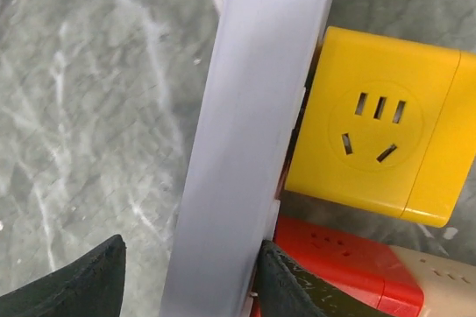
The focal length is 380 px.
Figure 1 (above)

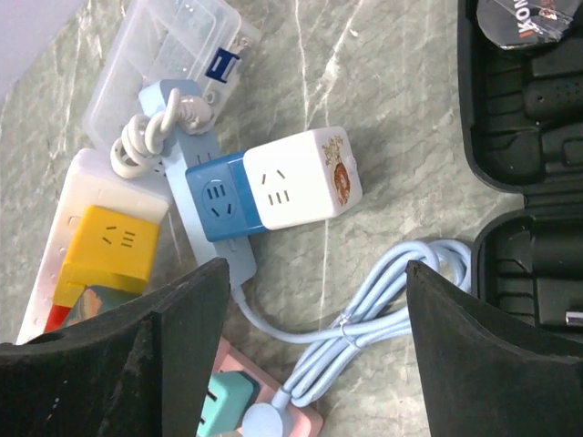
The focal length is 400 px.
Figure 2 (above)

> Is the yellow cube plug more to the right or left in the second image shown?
left
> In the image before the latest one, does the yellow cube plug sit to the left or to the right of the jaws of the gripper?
right
